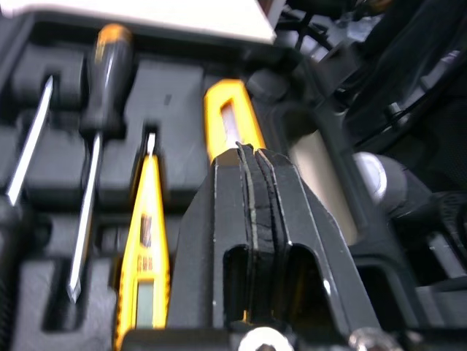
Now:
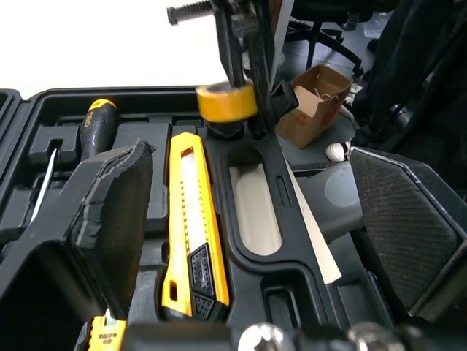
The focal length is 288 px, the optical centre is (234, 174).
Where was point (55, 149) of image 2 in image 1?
[52, 82]
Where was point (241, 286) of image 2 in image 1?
hidden
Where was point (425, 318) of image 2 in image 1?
on the gripper
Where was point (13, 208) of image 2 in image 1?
out of view
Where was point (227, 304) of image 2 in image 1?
hidden
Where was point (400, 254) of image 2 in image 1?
on the gripper
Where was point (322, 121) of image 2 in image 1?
hidden
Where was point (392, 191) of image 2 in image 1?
on the gripper
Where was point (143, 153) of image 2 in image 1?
on the gripper
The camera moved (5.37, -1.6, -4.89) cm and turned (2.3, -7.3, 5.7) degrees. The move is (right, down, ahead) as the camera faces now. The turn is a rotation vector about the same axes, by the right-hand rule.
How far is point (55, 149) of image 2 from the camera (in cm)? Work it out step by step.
Match in image 1: (52, 82)
Lens distortion: small
Corrected for the turn = (52, 82) rotated by (-2.3, 7.3, -5.7) degrees = (94, 116)
Shift in x = 94 - 55 = 39 px
Pixels from centre = 94 - 234 = -140 px
Depth = (focal length × move right - pixels from centre × move ahead) / shift = (288 × 5.37 - (-140) × (-4.89)) / 39 = (1546.56 - 684.6) / 39 = 861.96 / 39 = 22.1 cm
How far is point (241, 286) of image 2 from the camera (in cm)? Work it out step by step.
Match in image 1: hidden, so can't triangulate
Estimated depth ≈ 16.9 cm
